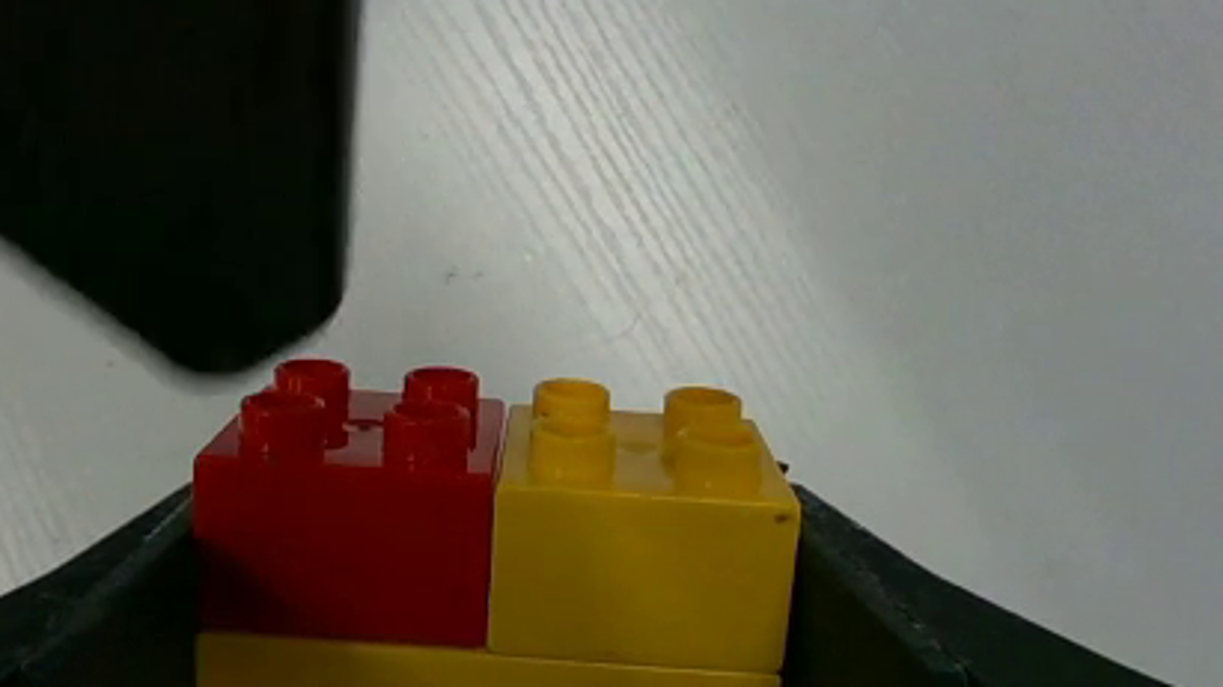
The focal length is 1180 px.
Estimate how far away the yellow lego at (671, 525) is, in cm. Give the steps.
Actual size ≈ 3.1 cm
Opposite edges: (495, 514), (795, 534)
Size in the image = √((795 - 495)² + (534 - 514)²) = 301 px
Depth = focal length · actual size / size in the image = 1180 · 3.1 / 301 = 12.2 cm
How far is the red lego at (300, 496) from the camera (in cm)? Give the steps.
Actual size ≈ 3.2 cm
Opposite edges: (196, 490), (493, 509)
Size in the image = √((493 - 196)² + (509 - 490)²) = 298 px
Depth = focal length · actual size / size in the image = 1180 · 3.2 / 298 = 12.7 cm
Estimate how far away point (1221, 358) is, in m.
0.30
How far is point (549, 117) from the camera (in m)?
0.32
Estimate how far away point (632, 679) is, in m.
0.12
